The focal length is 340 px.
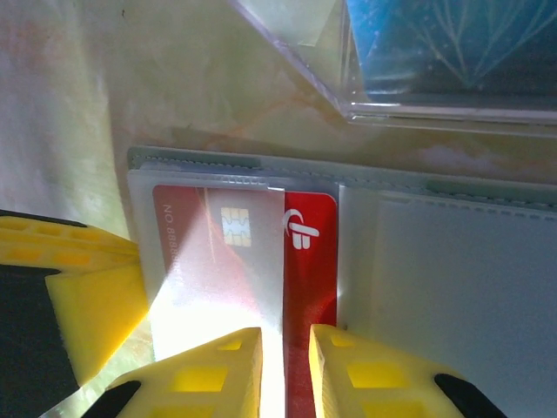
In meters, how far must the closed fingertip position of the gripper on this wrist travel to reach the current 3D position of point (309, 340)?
0.006

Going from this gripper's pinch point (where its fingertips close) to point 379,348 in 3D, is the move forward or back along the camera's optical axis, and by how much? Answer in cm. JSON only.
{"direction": "back", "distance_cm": 1.9}

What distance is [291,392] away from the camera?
4.04 inches

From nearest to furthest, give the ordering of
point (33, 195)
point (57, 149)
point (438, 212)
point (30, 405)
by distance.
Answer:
1. point (438, 212)
2. point (30, 405)
3. point (57, 149)
4. point (33, 195)

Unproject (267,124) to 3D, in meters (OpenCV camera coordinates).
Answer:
(-0.004, -0.023, 0.091)

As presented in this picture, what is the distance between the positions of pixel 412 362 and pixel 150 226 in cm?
8.2

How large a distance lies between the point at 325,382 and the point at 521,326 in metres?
0.039

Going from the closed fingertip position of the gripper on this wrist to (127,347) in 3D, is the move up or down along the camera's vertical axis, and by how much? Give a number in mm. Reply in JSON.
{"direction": "down", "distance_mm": 35}

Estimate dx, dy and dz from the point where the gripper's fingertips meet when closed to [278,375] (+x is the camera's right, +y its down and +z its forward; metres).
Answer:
(-0.002, 0.014, 0.010)

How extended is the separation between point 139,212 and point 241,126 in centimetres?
4.3

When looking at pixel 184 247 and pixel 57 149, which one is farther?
pixel 57 149

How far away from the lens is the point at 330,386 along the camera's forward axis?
0.062 m

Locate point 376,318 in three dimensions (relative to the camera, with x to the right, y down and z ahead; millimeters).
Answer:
(23, 26, 80)

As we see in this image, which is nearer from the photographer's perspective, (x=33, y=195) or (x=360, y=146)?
(x=360, y=146)

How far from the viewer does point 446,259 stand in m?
0.068

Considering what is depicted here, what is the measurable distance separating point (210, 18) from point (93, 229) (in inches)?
3.62

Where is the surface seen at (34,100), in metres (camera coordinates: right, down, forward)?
(-0.115, -0.051, 0.156)

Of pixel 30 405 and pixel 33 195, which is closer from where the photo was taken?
pixel 30 405

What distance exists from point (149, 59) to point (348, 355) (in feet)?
0.342

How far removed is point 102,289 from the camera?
10.0 cm

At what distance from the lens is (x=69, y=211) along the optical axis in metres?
0.167

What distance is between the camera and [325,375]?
0.066 meters

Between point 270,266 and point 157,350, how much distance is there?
6.9 cm

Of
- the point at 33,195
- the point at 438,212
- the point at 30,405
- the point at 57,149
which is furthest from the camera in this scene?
the point at 33,195

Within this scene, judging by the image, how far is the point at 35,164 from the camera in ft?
0.568

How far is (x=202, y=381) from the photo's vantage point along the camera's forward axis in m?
0.072

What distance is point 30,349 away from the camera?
0.089m
